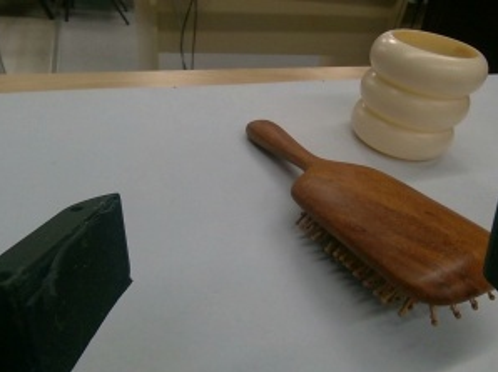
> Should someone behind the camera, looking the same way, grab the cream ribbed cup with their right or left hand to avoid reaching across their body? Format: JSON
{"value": "right"}
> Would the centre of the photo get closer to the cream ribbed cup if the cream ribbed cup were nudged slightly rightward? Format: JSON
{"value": "no"}
